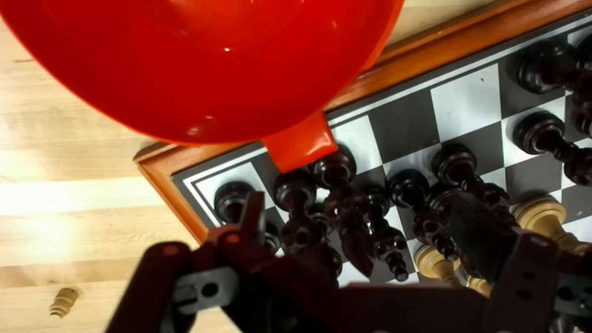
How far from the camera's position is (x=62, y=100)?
20.8cm

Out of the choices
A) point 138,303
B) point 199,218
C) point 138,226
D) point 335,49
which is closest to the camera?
point 138,303

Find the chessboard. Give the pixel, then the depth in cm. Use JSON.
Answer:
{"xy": [404, 127], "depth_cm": 21.2}

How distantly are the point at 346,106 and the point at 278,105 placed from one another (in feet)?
0.221

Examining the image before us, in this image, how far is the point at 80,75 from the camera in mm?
130

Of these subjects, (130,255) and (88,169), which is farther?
(130,255)

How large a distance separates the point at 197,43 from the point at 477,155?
0.192 m

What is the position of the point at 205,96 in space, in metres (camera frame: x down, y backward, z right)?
(-0.033, -0.158, -0.042)

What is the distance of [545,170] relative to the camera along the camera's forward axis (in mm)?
240

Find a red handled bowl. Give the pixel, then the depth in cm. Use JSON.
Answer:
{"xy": [221, 60], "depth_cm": 18.7}

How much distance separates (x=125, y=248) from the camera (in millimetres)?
272

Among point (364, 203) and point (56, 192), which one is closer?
point (364, 203)

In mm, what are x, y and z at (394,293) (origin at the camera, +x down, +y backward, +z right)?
(34, -92, 26)

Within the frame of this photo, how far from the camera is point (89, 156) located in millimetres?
228

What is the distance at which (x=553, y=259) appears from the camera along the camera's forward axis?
104 mm

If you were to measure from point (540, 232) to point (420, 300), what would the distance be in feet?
0.708

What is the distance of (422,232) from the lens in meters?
0.196

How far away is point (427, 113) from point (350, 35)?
9.2 cm

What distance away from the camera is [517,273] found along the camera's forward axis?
9.1 centimetres
